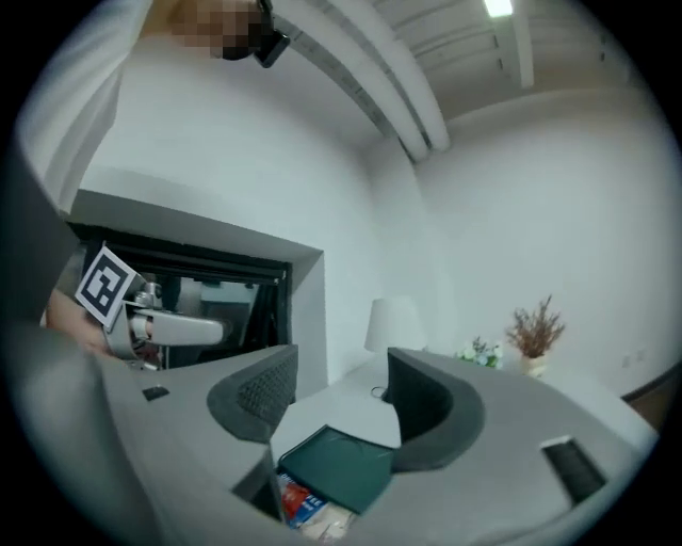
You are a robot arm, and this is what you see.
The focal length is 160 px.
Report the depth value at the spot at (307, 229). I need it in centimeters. About 68.4 centimeters.
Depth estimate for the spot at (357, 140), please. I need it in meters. About 1.304 meters.
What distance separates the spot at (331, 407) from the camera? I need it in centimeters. About 43.5 centimeters.
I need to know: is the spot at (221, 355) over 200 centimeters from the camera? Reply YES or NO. NO.
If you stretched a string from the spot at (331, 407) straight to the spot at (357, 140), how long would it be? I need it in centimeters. About 193.2 centimeters.
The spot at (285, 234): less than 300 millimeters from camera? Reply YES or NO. NO.
